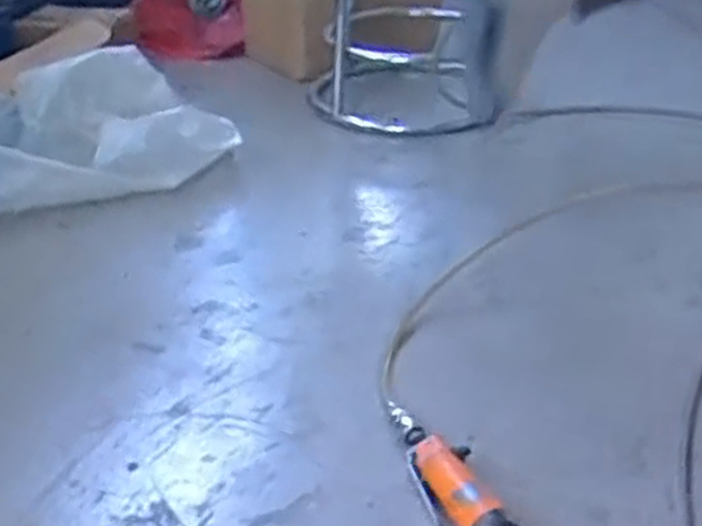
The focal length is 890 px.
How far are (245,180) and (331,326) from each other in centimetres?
40.0

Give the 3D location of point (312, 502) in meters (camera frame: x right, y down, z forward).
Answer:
(-0.035, 0.219, 0.800)

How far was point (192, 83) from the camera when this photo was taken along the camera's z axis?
1.954 metres

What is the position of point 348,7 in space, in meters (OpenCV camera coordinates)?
(-0.007, -0.493, 1.738)

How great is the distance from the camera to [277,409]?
0.922 m

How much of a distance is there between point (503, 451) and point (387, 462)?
0.362 feet

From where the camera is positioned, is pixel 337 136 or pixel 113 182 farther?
pixel 337 136

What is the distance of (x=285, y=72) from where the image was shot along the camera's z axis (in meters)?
1.855

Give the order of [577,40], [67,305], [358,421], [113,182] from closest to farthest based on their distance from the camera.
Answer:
[358,421]
[67,305]
[113,182]
[577,40]

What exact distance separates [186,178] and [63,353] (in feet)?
1.478

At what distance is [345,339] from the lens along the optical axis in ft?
3.395

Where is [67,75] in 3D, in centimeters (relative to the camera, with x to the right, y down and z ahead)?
(-44.1, -29.1, 137.5)

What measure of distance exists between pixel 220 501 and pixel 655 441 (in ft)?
1.378

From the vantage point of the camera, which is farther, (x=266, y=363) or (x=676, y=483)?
(x=266, y=363)

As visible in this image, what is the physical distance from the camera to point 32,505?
79.8 centimetres

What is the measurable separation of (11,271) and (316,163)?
53.6 cm

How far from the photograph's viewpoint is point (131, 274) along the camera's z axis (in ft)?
3.751

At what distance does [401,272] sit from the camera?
1.151m

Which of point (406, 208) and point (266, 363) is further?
point (406, 208)

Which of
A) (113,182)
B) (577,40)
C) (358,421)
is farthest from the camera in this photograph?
(577,40)

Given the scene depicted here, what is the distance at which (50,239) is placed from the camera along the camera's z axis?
4.056 feet

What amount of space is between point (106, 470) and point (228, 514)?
0.138m

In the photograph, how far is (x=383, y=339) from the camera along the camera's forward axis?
1036 mm
